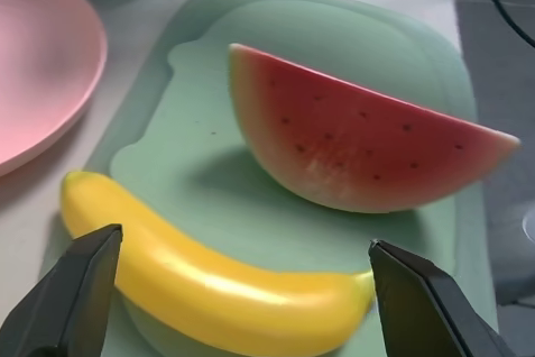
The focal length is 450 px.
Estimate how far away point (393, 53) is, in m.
0.32
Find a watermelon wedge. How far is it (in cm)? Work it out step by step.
Position in the image: (350, 147)
Edge pixels: (336, 208), (375, 92)
Size in the image = √((375 − 336)² + (208 − 92)²) = 122 px
Physical size ≈ 6.0 cm
Depth = focal length × physical size / size in the image = 450 × 6.0 / 122 = 22.1 cm
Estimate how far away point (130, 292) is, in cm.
17.8
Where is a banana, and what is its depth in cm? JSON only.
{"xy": [240, 308], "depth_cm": 16.9}
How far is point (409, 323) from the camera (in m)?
0.10
